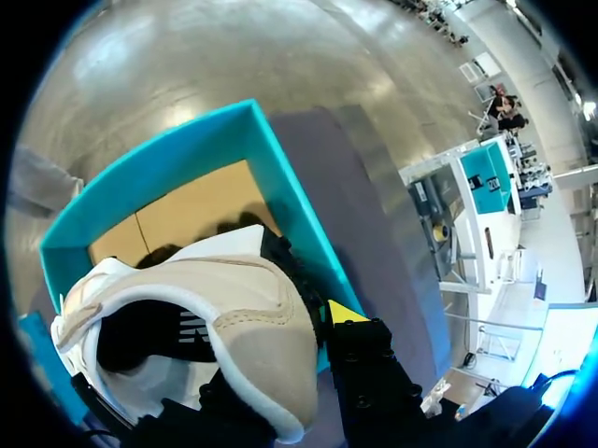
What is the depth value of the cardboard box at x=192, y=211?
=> 26.0 centimeters
